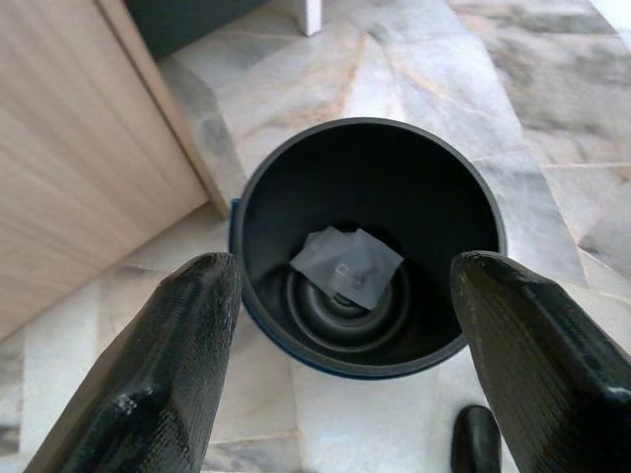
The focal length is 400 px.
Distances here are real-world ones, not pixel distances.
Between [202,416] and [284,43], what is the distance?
915mm

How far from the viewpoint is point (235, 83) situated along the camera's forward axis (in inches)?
32.79

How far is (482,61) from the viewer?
2.822ft

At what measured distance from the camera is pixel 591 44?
0.88 m

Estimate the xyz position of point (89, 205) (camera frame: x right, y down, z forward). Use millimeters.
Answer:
(-267, -35, 470)

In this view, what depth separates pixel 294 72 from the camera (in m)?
0.84

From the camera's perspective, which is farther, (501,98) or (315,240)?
(501,98)

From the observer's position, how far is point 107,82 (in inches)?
14.29

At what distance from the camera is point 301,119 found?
0.81m

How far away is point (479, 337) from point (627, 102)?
101.7cm

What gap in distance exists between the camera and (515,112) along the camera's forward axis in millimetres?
817

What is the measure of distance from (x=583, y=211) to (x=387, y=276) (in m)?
0.41

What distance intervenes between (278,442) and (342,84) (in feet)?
2.24

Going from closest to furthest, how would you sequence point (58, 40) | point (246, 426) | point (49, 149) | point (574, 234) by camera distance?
point (58, 40) < point (49, 149) < point (246, 426) < point (574, 234)

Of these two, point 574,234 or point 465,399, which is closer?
point 465,399

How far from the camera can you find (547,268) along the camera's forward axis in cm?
69.8

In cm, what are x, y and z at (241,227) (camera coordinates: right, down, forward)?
(-7.7, -0.8, 41.0)

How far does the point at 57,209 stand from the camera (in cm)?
44.4

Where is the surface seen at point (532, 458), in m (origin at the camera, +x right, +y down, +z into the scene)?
(0.038, 0.039, 0.069)

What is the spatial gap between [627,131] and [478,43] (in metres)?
0.36

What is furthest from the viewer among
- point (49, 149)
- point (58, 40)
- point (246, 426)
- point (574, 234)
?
point (574, 234)

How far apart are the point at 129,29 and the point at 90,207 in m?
0.23

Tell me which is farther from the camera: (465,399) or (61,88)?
(465,399)
